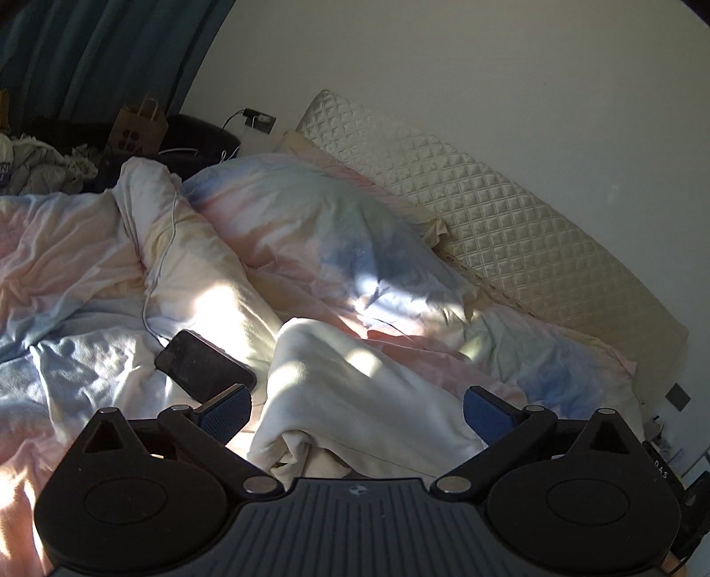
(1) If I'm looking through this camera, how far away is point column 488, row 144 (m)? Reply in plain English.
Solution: Point column 488, row 144 has a depth from the camera of 1.016 metres.
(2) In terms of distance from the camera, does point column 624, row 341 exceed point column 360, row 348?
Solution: yes
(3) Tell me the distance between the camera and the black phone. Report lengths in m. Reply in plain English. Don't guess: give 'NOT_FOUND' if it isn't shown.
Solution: The range from the camera to the black phone is 0.410 metres.
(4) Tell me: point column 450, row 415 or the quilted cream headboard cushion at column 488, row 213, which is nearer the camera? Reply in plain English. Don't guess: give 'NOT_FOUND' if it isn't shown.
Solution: Comparing point column 450, row 415 and the quilted cream headboard cushion at column 488, row 213, the smaller distance from the camera belongs to point column 450, row 415.
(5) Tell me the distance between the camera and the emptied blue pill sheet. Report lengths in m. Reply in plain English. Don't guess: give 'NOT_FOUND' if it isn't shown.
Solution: NOT_FOUND
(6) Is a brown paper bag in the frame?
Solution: yes
